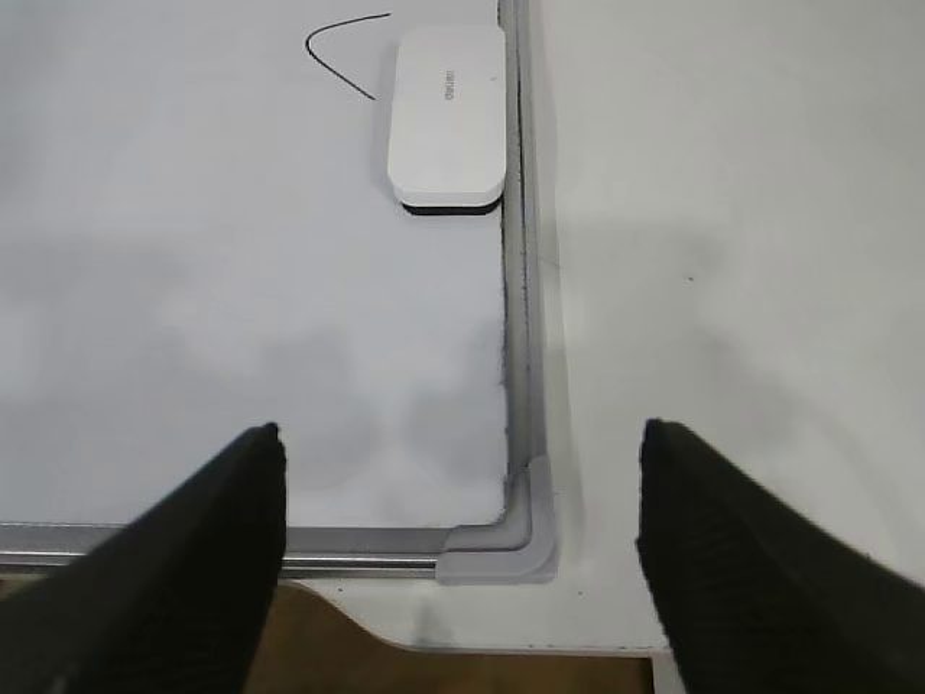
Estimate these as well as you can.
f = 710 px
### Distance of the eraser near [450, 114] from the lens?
15.2 inches

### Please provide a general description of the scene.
A framed whiteboard lies on a pale surface, with its grey corner piece near the lower centre of the view. A white rounded block with a dark underside rests on the board beside a dark curved line. Two dark, blurred gripper fingers extend into the lower part of the image.

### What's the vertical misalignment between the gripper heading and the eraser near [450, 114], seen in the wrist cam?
0.6 inches up

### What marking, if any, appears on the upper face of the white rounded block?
Small grey lettering appears on its upper face, running along its length.

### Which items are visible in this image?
Whiteboard, white rounded block, pale surface, gripper fingers

